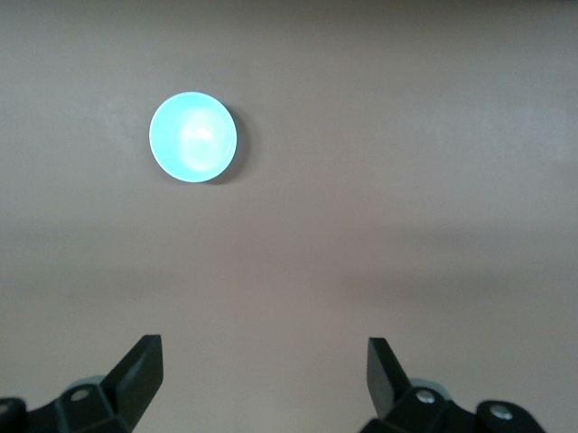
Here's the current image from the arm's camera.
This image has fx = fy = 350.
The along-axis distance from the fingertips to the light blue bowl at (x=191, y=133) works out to 14 in.
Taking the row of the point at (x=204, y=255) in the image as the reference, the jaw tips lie below it.
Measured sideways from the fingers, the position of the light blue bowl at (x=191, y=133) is 5 in left.
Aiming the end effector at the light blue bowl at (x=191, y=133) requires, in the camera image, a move up.
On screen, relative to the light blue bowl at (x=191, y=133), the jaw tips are lower.
